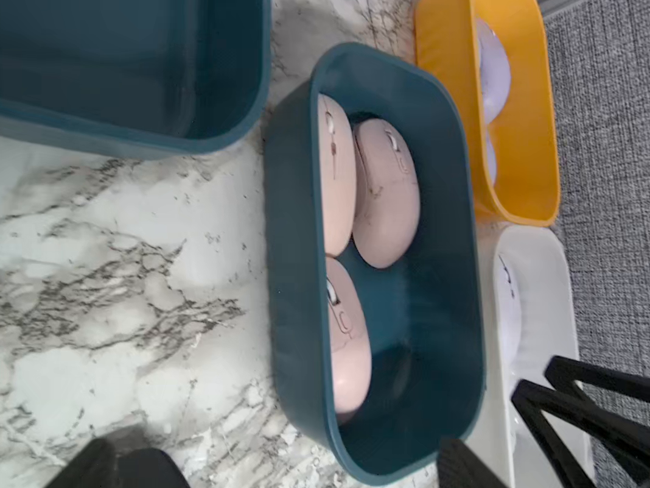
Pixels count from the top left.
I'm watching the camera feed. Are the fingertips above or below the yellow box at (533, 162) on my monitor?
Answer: below
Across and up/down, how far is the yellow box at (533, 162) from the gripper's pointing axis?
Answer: 0.277 m right, 0.048 m down
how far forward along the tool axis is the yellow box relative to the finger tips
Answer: 0.345 m
